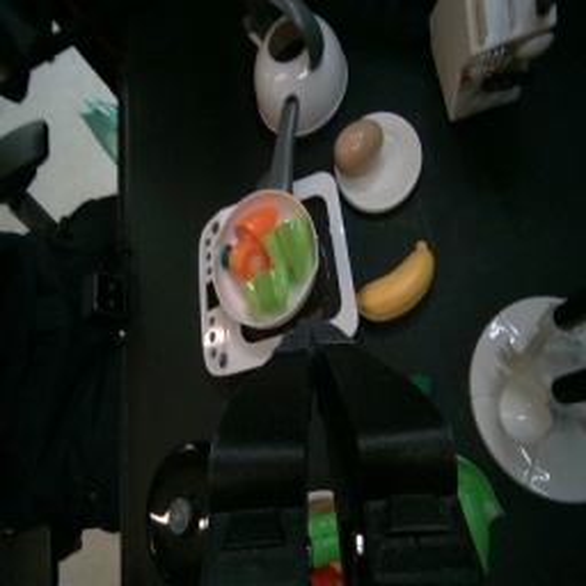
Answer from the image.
Question: The pot lid located at (177, 509) or the point at (321, 78), farther from camera? Answer in a sentence.
Answer: The point at (321, 78) is further away.

Question: Which is further off, the point at (83, 230) or the point at (262, 28)? Tell me briefly.
Answer: Looks like the point at (83, 230).

Question: The point at (349, 85): how much farther than the point at (440, 294)? Tell me briefly.
Answer: Looks like 103 millimetres.

Question: I'd like the distance from the camera to the point at (145, 559). Answer in a sentence.
Answer: It's about 404 millimetres away.

Question: How far off is the point at (523, 40) from whoever took this picture? Tell me briefly.
Answer: 331 millimetres, roughly.

